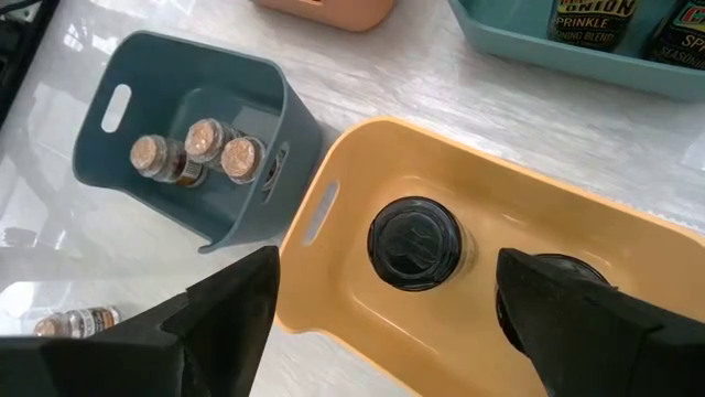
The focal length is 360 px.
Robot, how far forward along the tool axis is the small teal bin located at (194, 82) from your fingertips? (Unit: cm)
28.7 centimeters.
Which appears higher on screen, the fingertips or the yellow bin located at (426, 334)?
The fingertips.
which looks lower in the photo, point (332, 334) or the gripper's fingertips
Point (332, 334).
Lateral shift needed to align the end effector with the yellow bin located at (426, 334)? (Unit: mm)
Right: 39 millimeters.
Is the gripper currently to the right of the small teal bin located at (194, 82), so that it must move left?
Yep.
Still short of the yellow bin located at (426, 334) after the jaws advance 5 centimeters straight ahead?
Yep.
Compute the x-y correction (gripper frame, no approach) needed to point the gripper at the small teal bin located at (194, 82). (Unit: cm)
Left: 17.5 centimeters and up: 4.0 centimeters.
